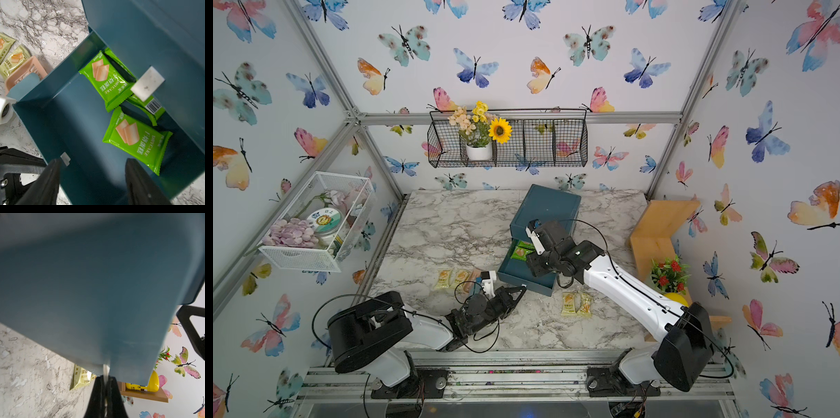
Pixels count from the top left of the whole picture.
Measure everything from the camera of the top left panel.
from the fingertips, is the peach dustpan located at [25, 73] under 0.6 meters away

yes

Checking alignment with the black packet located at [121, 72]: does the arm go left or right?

right

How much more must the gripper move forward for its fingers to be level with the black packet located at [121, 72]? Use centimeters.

roughly 14.0 centimeters

